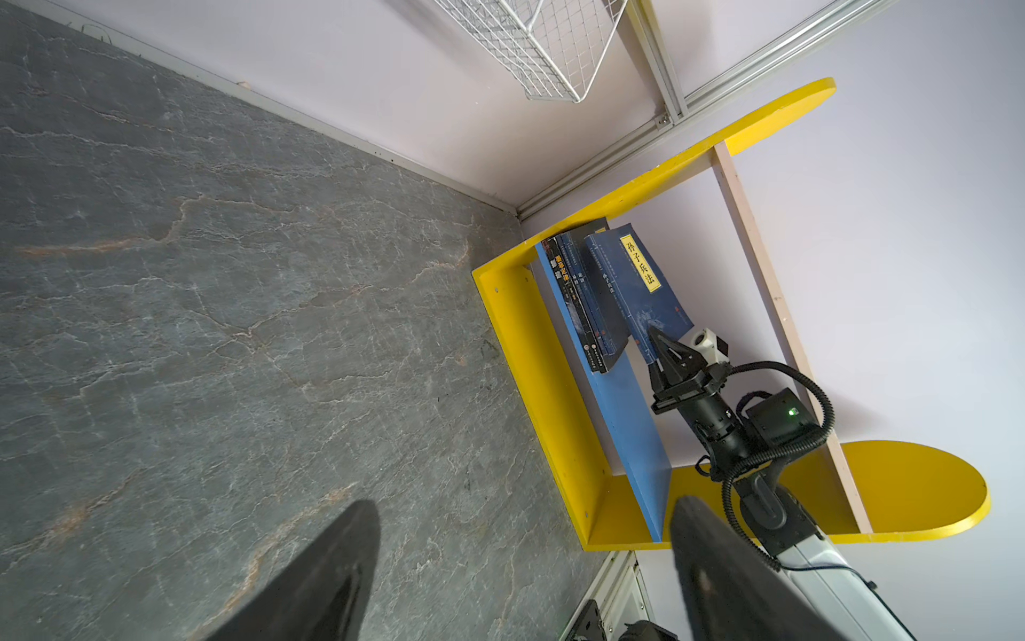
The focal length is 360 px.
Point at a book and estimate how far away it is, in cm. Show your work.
Pixel: (631, 274)
Endpoints: (610, 230), (663, 331)
Span in pixels = sqrt((663 - 610)^2 + (331 - 230)^2) = 114 px
Physical span ≈ 16.2 cm
Depth = focal length * physical span / span in pixels = 360 * 16.2 / 114 = 51.2 cm
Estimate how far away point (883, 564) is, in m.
0.60
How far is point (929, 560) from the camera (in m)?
0.57
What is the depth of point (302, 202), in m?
0.42
